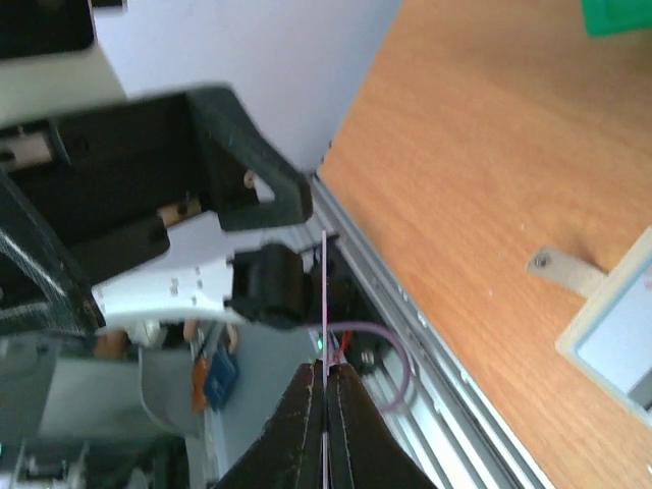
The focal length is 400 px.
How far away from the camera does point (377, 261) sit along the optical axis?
0.485 meters

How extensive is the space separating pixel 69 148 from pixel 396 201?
0.379m

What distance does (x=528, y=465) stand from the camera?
0.949ft

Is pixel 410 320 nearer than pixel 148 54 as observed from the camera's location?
Yes

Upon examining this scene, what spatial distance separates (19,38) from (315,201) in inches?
20.76

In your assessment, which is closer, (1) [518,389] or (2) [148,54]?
(1) [518,389]

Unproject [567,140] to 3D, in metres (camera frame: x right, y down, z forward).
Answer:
(0.192, -0.080, 0.311)

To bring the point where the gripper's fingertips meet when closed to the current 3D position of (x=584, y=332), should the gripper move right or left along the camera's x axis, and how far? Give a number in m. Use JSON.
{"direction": "right", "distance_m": 0.175}

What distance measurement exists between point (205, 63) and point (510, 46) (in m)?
0.419

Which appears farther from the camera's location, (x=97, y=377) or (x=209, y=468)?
(x=97, y=377)

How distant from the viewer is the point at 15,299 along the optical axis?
13.3 cm

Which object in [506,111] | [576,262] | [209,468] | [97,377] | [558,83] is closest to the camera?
[576,262]

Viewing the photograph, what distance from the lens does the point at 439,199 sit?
16.38 inches

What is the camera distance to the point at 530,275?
0.315 m

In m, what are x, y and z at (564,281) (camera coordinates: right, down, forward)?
(0.168, 0.028, 0.275)

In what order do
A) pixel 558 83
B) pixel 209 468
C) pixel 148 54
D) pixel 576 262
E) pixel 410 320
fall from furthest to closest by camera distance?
pixel 209 468 > pixel 148 54 > pixel 410 320 > pixel 558 83 > pixel 576 262

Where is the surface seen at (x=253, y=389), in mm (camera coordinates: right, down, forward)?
(-122, 257, 694)

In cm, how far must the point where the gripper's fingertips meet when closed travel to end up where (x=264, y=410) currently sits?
60.4

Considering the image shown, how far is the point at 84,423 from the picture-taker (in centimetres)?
167.2

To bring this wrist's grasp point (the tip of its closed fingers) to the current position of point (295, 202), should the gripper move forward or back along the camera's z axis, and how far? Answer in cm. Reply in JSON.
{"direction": "forward", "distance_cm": 4.7}

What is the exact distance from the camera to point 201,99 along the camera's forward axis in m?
0.167

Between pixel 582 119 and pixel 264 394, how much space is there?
0.572 m

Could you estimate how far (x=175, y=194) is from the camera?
0.189m

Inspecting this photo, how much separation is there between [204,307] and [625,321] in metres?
0.362

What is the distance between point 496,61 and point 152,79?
46.3 centimetres

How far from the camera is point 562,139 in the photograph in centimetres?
31.4

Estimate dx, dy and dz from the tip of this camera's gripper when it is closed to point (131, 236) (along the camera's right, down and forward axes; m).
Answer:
(-0.083, -0.036, 0.077)
